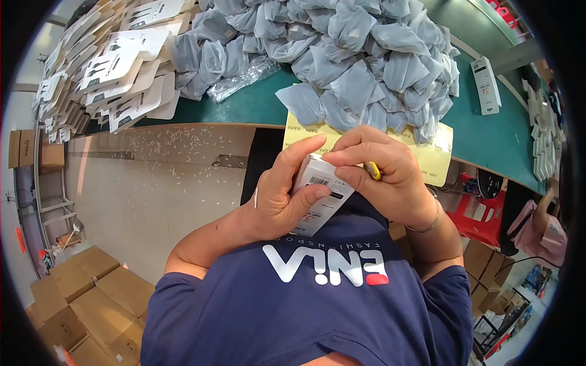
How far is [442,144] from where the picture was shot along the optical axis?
257 mm

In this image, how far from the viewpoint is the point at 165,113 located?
0.274 meters

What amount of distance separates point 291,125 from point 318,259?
0.196m

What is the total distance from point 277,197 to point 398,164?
119mm

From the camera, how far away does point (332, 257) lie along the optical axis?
20.0cm

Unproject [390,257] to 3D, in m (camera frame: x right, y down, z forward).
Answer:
(0.129, 0.090, 0.195)

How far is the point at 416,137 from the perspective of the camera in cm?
24.6

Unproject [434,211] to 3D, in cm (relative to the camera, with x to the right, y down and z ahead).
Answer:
(16.8, 3.0, 16.2)

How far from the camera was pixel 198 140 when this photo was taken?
106.0 cm

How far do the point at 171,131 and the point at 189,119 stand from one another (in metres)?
1.014

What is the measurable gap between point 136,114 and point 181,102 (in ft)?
0.315

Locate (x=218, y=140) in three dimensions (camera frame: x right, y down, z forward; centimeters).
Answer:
(-39.7, -26.3, 104.9)

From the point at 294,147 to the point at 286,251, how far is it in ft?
0.381

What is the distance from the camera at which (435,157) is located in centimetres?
26.4

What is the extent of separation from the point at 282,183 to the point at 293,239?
3.36 inches

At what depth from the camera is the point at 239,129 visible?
102.1cm

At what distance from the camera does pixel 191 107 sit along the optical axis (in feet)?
0.967

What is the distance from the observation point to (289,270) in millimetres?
186
